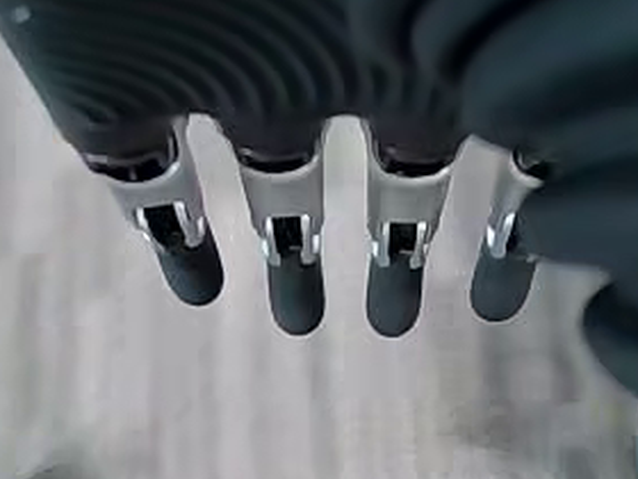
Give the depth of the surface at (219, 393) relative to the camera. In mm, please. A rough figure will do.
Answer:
580 mm
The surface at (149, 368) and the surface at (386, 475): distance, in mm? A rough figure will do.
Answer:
215 mm
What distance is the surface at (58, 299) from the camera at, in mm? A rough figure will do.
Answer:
612 mm
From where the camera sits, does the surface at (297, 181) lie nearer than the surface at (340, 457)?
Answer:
yes
